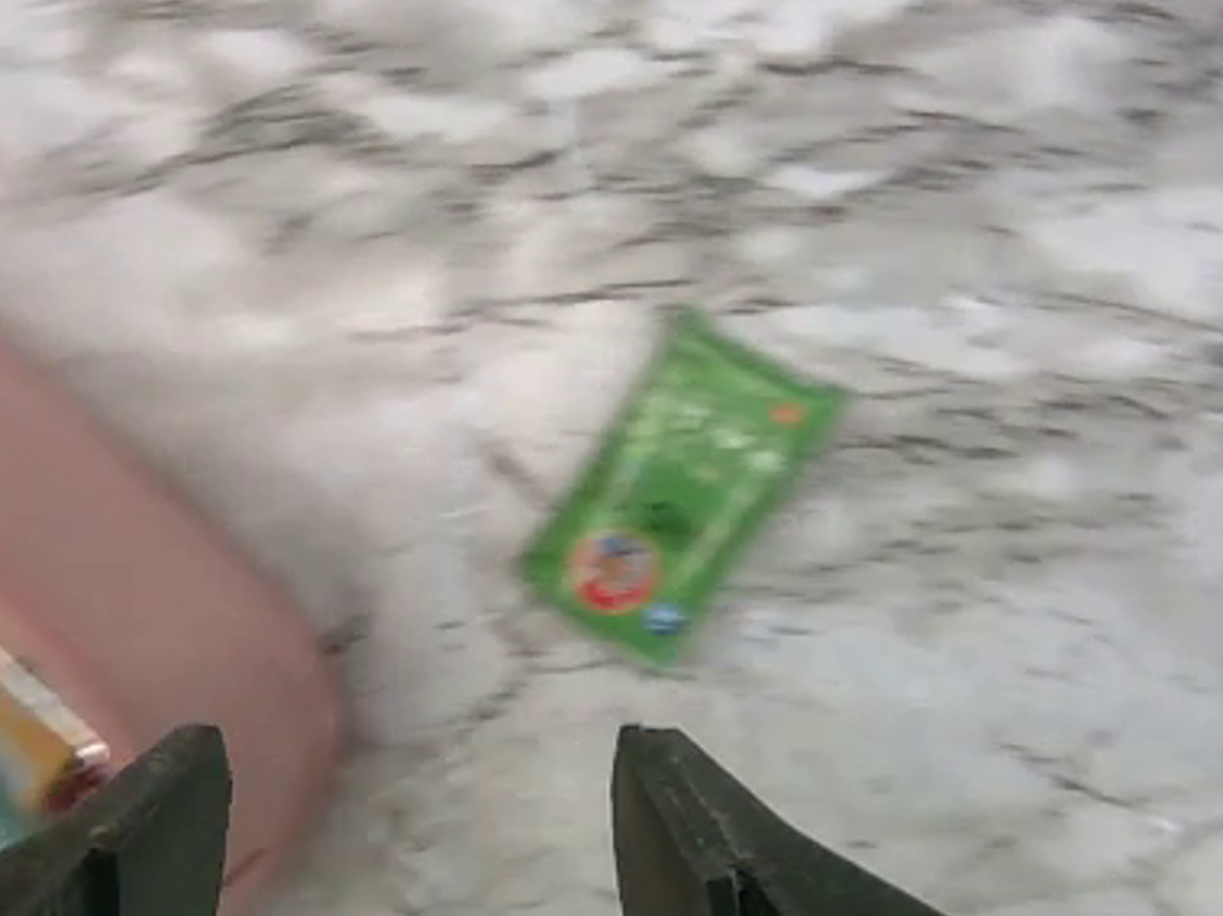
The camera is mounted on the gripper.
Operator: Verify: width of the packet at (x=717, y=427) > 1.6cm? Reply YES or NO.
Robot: YES
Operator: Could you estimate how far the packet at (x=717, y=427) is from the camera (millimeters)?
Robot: 220mm
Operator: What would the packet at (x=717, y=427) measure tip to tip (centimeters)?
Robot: 5.6cm
